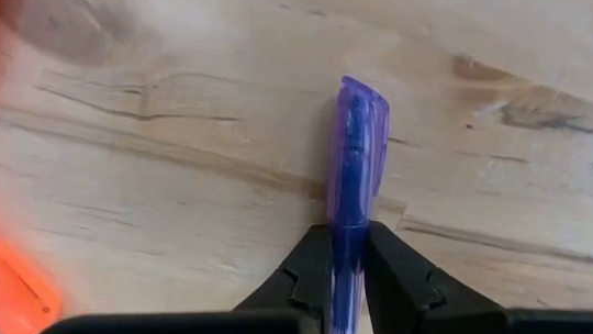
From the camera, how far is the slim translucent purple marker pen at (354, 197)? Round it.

4 inches

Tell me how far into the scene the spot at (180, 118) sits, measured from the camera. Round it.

3 inches

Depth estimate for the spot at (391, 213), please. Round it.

4 inches

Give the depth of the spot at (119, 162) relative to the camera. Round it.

3 inches

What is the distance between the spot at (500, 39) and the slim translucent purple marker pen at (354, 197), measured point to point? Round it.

2 inches

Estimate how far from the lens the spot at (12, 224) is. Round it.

3 inches

